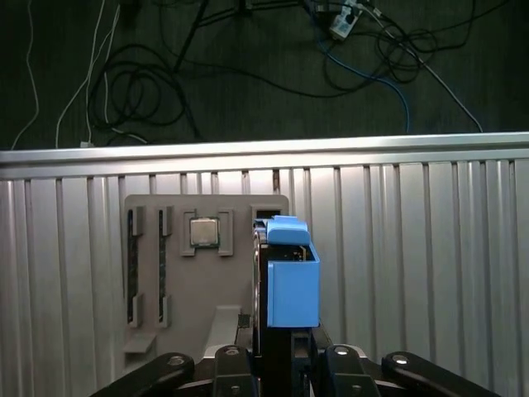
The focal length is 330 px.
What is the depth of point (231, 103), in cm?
125.9
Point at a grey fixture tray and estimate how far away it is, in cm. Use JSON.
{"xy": [211, 281], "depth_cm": 41.3}
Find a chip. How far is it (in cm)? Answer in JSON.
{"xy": [202, 231], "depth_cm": 40.1}
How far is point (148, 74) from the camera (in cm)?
125.8
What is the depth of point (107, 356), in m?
0.42
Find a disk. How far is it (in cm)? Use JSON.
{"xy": [290, 272], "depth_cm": 11.8}
